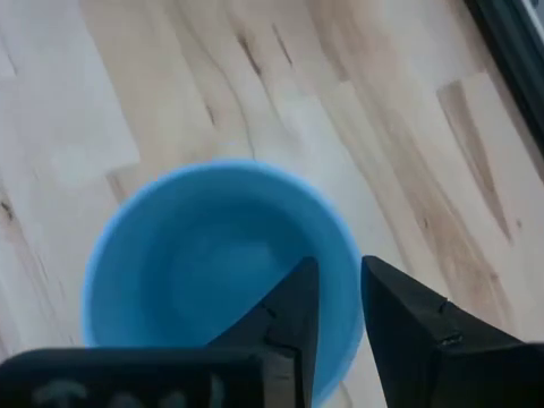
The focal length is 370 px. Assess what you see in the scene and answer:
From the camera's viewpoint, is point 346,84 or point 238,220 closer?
point 238,220

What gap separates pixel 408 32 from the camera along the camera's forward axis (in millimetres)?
232

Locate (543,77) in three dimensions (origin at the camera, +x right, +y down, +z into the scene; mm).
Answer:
(168, -78, 213)

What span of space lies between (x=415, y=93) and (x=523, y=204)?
9.7cm

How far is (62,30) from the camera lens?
0.731ft

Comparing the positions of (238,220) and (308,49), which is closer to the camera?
(238,220)

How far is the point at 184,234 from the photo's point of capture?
17.1cm

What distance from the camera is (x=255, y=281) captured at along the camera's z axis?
187 millimetres

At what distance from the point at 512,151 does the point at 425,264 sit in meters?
0.095

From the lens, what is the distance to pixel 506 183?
0.219 meters

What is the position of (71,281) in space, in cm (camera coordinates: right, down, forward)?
(-10.5, 4.1, 20.3)

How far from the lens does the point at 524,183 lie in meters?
0.220

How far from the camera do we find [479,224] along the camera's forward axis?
8.47 inches

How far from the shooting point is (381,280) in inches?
3.31

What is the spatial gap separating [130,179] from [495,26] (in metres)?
0.245

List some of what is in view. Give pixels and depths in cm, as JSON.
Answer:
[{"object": "round light blue mug", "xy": [218, 272], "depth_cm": 18.5}]

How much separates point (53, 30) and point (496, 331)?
0.261 meters
